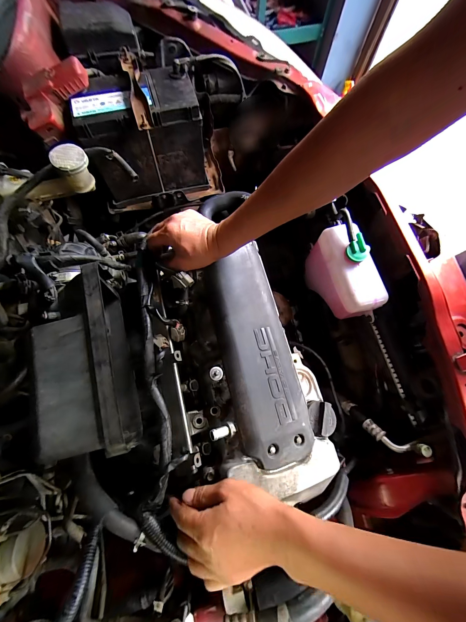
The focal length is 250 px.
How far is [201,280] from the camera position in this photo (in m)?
0.426

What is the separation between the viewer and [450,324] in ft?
1.409

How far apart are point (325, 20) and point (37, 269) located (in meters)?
2.417

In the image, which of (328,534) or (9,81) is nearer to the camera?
(328,534)

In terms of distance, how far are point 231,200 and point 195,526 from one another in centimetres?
62.5

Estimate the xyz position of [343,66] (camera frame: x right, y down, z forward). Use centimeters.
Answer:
(72.8, -161.3, 167.8)

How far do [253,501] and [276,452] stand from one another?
0.292ft

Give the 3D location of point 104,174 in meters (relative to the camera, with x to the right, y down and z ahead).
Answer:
(-0.274, -0.292, 0.543)

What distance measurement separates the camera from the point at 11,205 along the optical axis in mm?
410

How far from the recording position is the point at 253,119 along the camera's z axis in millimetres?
684

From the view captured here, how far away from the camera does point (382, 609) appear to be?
0.692 feet

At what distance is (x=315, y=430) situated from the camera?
1.304 feet

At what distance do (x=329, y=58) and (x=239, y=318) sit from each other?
6.993 feet

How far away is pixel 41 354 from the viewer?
0.289 meters

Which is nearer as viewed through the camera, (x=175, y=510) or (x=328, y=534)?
(x=328, y=534)

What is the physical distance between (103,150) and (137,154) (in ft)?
0.369

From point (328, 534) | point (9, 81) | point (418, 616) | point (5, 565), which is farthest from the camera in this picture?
point (9, 81)

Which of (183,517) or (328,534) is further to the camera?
(183,517)

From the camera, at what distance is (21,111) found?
17.48 inches

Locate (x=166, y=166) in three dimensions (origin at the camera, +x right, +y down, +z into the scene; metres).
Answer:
(-0.152, -0.329, 0.582)

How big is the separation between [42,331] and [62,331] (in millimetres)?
21

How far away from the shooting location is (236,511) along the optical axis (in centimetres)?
27.6

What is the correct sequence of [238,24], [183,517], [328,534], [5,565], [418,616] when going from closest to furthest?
[418,616] → [328,534] → [183,517] → [5,565] → [238,24]
